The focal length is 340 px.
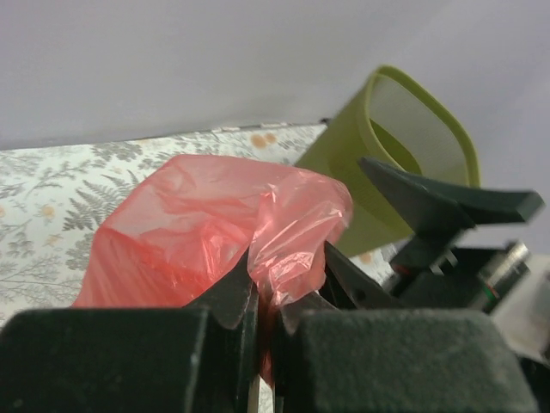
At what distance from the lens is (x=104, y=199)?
1.749 feet

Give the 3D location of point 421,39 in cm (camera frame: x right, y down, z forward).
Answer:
(33.9, -37.7, 73.7)

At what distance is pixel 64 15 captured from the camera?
14.72 inches

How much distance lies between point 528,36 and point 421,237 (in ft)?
1.970

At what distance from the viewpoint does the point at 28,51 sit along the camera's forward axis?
0.390 m

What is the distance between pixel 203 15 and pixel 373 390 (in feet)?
1.733

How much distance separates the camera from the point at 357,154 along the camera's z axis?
1.559ft

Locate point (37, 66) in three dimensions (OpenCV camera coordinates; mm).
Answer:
(-286, -177, 412)

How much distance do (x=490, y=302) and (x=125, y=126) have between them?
58.4 centimetres

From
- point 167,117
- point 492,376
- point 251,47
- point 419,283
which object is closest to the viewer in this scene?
point 492,376

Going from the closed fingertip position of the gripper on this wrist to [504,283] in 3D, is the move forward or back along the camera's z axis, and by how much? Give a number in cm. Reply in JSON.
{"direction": "forward", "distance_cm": 3.7}

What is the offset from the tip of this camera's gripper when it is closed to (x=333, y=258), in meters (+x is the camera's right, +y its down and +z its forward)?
(0.045, 0.015, 0.075)

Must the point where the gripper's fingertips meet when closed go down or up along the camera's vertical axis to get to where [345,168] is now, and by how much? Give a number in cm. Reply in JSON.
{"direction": "up", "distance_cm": 7.9}

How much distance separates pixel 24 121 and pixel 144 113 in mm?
176

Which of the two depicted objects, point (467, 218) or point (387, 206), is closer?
point (467, 218)

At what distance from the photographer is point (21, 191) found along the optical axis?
1.570ft

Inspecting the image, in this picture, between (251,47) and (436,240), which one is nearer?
(436,240)

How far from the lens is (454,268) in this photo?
0.735 ft

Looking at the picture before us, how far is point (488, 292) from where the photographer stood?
7.09 inches

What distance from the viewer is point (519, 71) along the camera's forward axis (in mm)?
633

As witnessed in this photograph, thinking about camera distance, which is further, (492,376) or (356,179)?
(356,179)

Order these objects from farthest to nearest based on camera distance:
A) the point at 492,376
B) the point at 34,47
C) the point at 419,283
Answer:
the point at 34,47
the point at 419,283
the point at 492,376

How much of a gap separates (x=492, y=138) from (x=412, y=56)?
0.837 ft

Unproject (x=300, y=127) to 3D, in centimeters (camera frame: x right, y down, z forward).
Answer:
(8.2, -20.9, 86.2)

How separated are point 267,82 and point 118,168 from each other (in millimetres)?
331

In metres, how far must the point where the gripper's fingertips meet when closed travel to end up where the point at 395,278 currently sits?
0.150

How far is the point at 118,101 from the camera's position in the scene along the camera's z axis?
52.7cm
